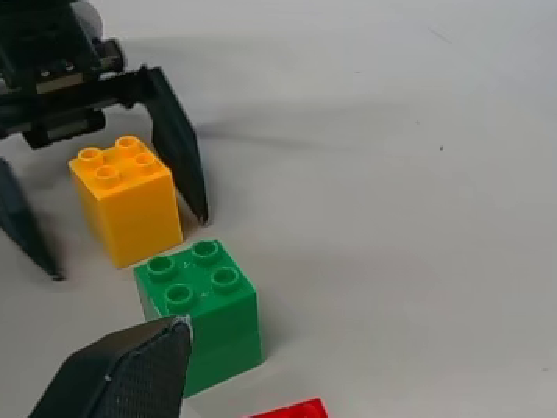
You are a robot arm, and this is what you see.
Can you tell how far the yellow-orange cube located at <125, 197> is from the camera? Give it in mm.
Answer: about 238 millimeters
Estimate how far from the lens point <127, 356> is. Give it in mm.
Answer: about 78 millimeters
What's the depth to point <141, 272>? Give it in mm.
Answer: about 200 millimeters
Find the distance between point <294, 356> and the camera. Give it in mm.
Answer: about 214 millimeters
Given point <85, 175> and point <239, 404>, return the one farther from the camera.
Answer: point <85, 175>
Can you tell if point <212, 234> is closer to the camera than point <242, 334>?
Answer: no
